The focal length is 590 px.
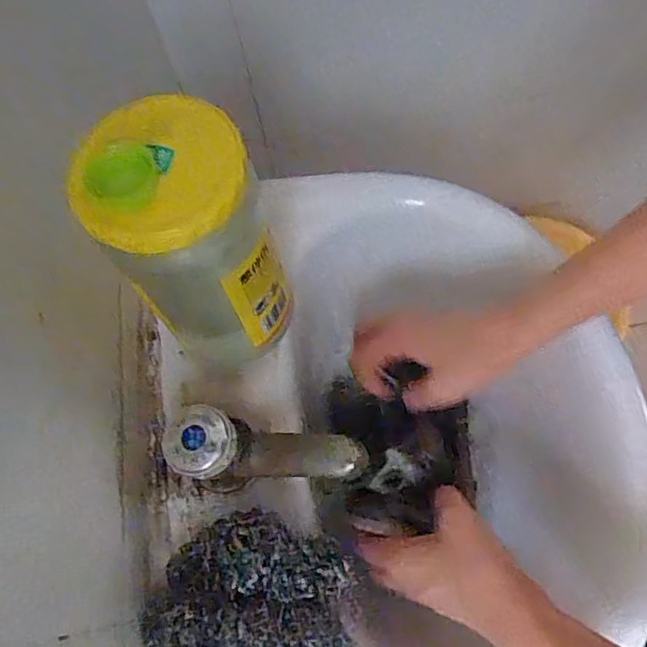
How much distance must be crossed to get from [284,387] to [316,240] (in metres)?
0.117

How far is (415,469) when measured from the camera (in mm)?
394

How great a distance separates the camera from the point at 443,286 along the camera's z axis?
18.61 inches

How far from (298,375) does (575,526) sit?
0.698 feet

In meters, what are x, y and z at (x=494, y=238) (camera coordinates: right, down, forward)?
(0.134, -0.066, 0.462)

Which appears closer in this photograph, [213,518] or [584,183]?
[213,518]

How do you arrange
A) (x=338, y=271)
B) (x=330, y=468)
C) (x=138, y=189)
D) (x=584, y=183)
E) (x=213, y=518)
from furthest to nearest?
(x=584, y=183) → (x=338, y=271) → (x=213, y=518) → (x=330, y=468) → (x=138, y=189)

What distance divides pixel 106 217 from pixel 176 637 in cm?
20.8

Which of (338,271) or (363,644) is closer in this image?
(363,644)

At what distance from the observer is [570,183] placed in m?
0.946

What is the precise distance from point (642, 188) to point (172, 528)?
3.038 feet

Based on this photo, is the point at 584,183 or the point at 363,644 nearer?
the point at 363,644

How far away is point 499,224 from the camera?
46.0cm

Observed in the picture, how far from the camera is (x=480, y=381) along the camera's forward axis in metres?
0.386

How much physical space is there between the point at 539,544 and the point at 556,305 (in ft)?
0.542

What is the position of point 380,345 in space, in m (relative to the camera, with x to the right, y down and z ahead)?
(0.041, 0.016, 0.419)

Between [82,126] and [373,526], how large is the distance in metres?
0.640

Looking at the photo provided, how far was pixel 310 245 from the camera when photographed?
45.2 cm

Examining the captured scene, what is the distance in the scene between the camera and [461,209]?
1.520 ft

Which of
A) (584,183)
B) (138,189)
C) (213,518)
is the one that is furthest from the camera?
(584,183)

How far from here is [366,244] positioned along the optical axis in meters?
0.462

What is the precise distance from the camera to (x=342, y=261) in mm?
461

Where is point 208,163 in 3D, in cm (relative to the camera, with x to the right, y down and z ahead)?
(-5.3, -7.4, 27.2)
